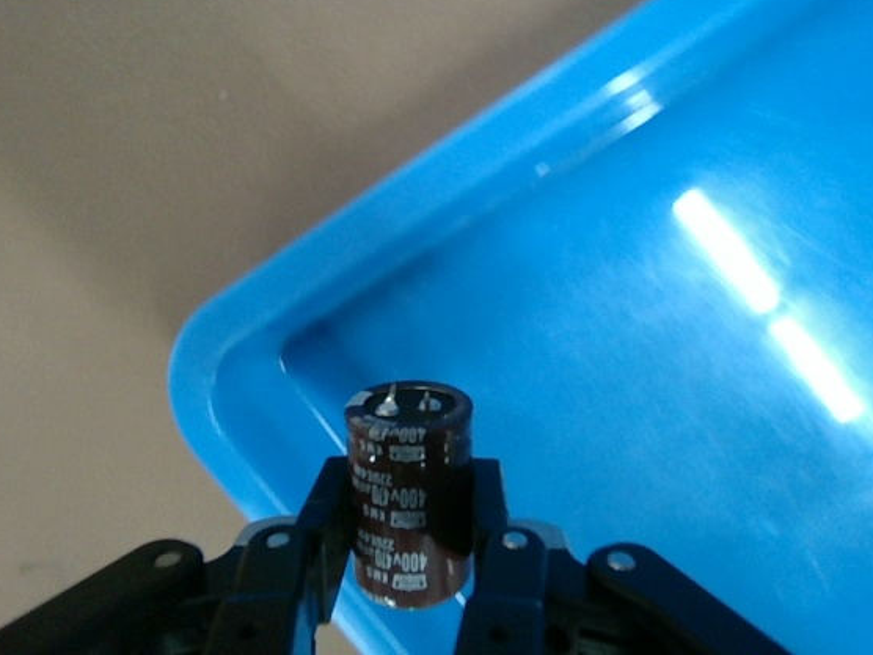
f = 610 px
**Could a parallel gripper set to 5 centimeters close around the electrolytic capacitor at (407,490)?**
Yes.

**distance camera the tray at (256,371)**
Maybe 18.5 centimeters.

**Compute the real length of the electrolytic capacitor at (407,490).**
I'd say 5.1 centimeters.

